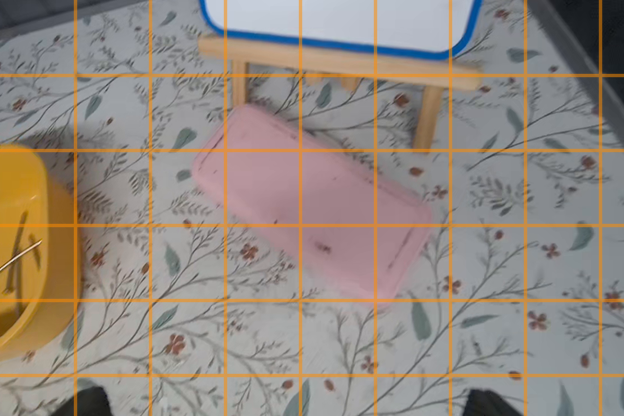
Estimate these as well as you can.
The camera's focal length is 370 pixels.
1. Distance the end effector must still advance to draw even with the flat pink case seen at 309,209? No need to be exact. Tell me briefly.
0.21 metres along the approach axis.
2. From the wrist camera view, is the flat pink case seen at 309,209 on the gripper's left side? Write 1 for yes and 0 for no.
0
